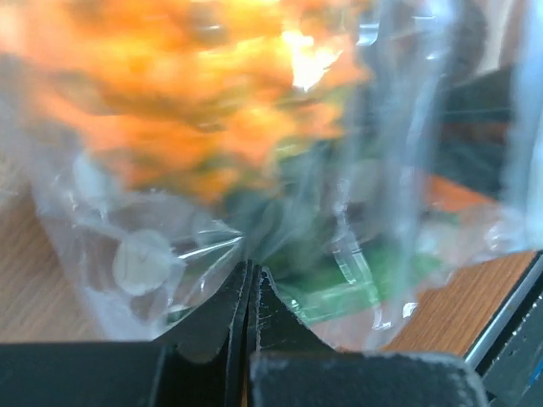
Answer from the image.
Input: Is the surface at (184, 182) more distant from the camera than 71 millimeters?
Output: Yep
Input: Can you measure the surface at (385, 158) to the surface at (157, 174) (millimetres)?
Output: 95 millimeters
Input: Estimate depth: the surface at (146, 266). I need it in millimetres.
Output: 160 millimeters
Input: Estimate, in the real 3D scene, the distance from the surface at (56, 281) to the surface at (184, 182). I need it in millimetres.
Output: 74 millimeters
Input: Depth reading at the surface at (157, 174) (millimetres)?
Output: 152 millimeters
